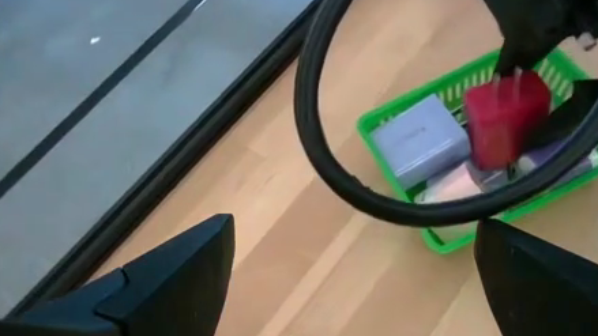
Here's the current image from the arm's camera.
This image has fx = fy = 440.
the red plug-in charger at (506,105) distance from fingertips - 190 mm.
